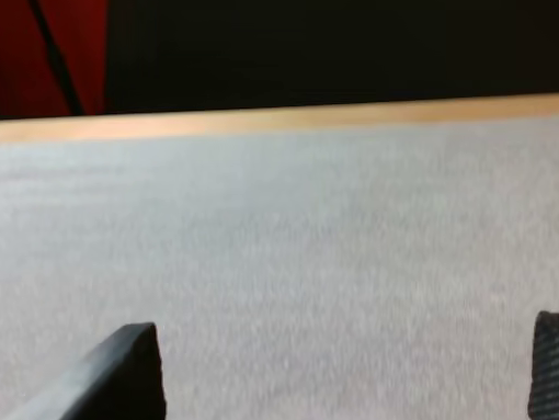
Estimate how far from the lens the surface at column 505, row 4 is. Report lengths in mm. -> approximately 1072 mm
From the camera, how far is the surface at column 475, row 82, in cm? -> approximately 113.5 cm
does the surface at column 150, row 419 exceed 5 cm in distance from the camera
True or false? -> true
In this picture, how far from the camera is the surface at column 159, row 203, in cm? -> approximately 72.0 cm
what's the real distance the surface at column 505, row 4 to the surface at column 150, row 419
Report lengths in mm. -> approximately 1104 mm
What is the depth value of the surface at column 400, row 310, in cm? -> approximately 52.1 cm
